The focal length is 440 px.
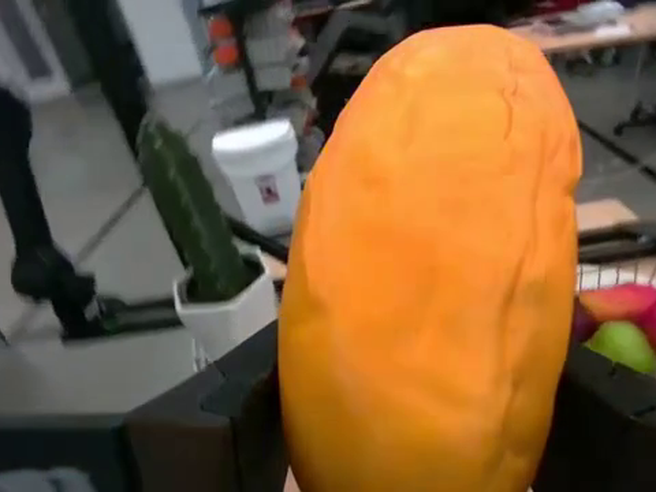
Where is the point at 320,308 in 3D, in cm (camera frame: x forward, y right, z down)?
(7.0, -0.1, 1.0)

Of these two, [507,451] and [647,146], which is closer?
[507,451]

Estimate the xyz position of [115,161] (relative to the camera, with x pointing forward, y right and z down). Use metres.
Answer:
(4.208, -1.975, -0.783)

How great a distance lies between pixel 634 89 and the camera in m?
3.001

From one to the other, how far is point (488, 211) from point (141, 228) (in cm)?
325.2

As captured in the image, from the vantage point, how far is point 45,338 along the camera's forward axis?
2216 mm

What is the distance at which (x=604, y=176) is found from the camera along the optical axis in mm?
2483

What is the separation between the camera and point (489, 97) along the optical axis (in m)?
0.071

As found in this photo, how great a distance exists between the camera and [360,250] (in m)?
0.069

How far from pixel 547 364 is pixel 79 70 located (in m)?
6.325

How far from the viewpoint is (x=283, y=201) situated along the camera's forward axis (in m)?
2.484

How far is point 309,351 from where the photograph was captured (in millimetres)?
70

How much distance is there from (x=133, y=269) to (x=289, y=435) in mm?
2787

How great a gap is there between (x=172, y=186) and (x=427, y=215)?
49.0 cm

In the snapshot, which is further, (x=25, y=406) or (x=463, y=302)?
(x=25, y=406)

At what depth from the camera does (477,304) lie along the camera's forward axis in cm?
6.3

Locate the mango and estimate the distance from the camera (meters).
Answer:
(432, 260), 0.066 meters

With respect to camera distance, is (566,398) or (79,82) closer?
(566,398)
